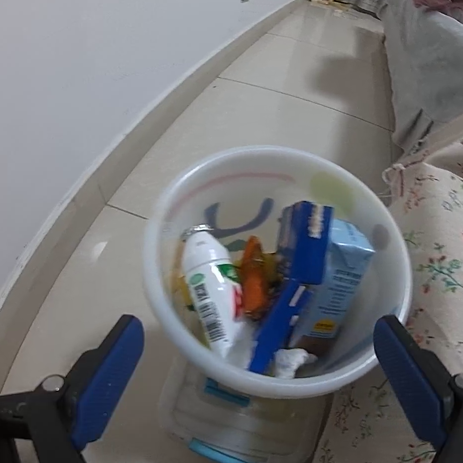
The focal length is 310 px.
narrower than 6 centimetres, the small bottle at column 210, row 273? Yes.
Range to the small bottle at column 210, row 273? Around 222 millimetres.
